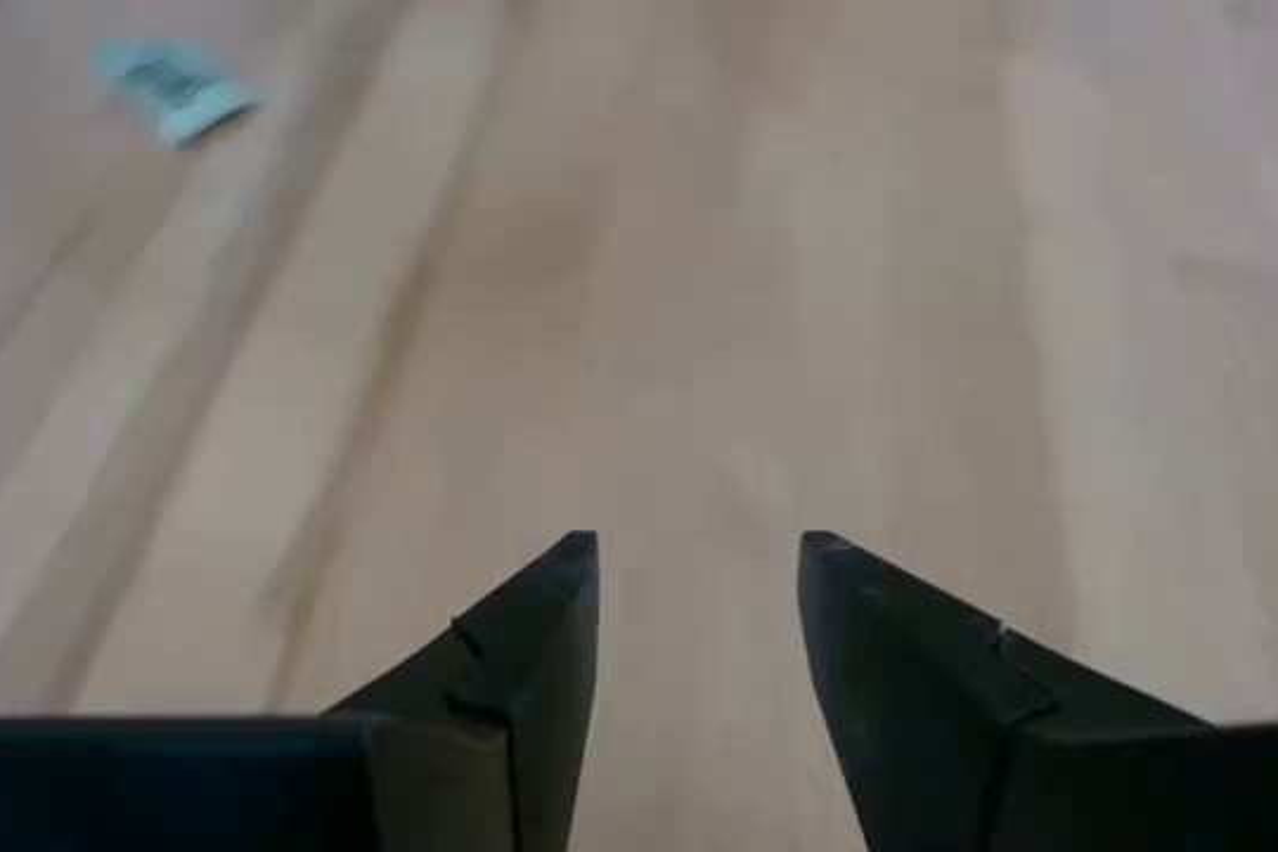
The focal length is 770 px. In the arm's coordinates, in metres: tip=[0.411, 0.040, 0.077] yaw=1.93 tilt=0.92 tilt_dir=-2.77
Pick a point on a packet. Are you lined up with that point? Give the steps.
Packet: at (173, 88)
Spot straight below the gripper: (669, 693)
Error right in the picture: about -0.174 m
Error up in the picture: about 0.207 m
Picture right, in the arm's axes = (cos(yaw), sin(yaw)) = (cos(1.93), sin(1.93)) = (-0.352, 0.936)
Picture up, in the arm's axes = (-sin(yaw), cos(yaw)) = (-0.936, -0.352)
Move = error right * picture right + error up * picture up = -0.174 * (-0.352, 0.936) + 0.207 * (-0.936, -0.352) = (-0.133, -0.236) m
Goal = tip + move = (0.411, 0.040) + (-0.133, -0.236) = (0.278, -0.196) m
Length of the move = sqrt((-0.133)^2 + (-0.236)^2) = 0.271 m
Lined up (within 0.02 m)? 0.271 >= 0.02, so no
